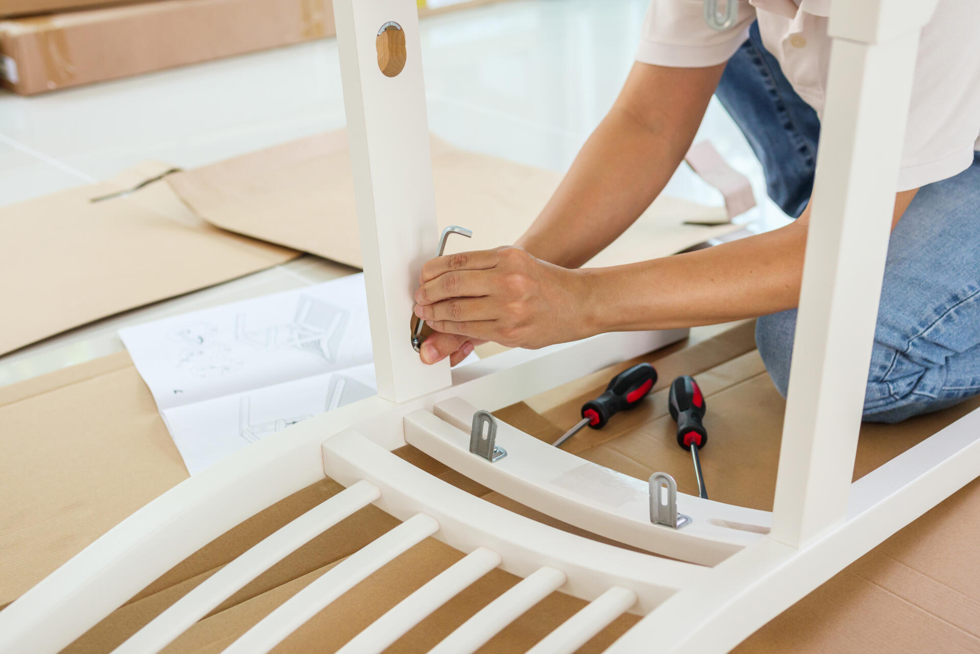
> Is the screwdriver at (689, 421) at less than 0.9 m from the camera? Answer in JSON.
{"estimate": false}
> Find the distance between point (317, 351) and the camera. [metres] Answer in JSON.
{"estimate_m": 1.92}
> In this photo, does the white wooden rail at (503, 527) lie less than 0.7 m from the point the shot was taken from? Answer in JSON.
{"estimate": false}
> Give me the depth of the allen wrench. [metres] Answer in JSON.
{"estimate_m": 1.52}
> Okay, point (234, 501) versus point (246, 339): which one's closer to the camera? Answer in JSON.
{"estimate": "point (234, 501)"}
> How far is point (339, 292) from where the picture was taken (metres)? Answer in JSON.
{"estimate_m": 2.12}
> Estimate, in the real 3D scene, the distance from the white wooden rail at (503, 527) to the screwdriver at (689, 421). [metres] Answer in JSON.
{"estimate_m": 0.38}
